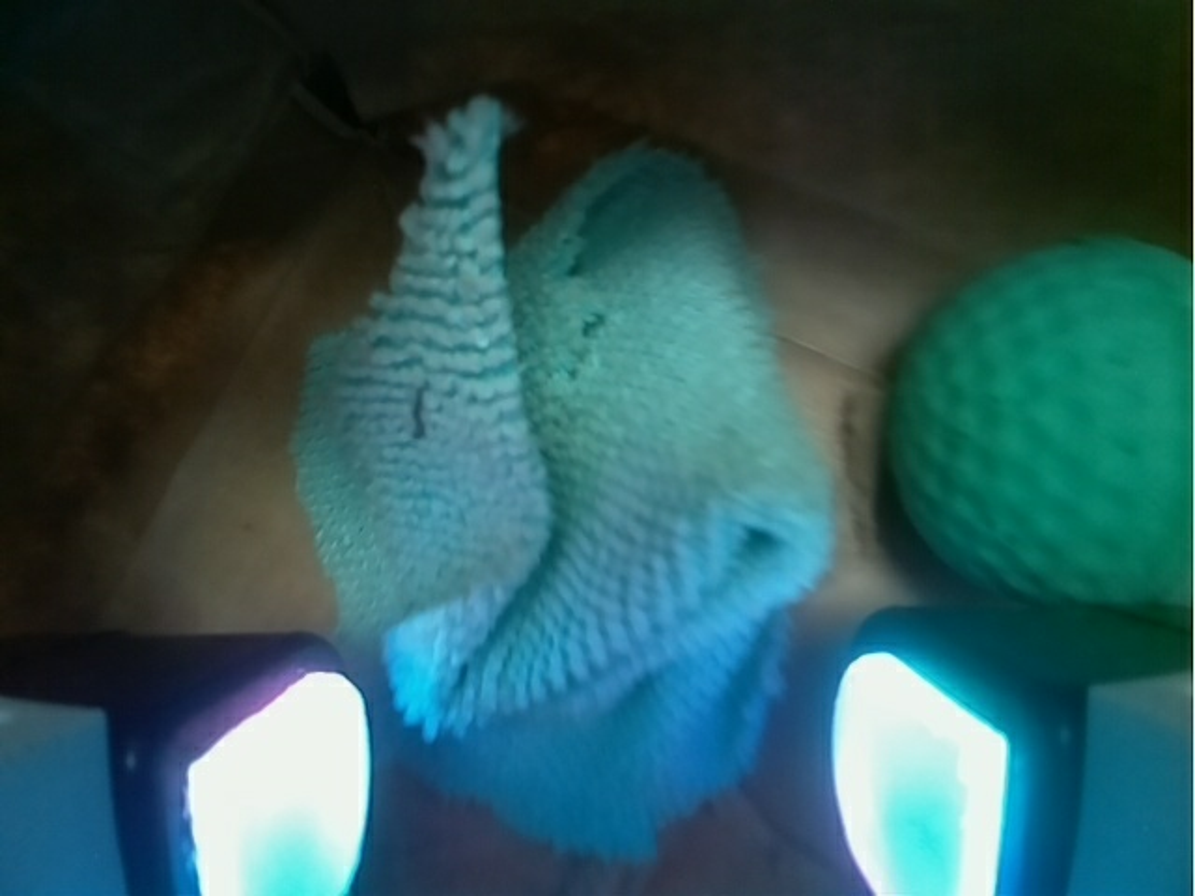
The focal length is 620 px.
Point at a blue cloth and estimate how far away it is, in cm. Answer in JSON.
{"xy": [570, 486], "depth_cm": 6.0}
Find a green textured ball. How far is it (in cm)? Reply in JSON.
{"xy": [1046, 420], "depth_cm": 5.6}
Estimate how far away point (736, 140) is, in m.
0.085
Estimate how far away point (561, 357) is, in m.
0.065
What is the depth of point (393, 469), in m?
0.065
